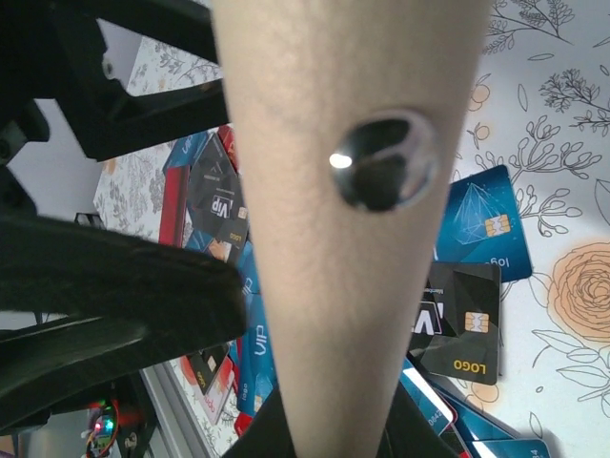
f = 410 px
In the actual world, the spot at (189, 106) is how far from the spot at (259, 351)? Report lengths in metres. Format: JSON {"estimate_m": 0.207}
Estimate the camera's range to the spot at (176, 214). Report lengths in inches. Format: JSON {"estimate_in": 16.7}
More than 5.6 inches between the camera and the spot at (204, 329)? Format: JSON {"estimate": false}
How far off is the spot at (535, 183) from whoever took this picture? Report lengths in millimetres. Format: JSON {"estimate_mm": 173}
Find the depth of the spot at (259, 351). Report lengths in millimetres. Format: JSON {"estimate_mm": 291}
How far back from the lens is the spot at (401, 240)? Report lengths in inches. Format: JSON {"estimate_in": 1.8}
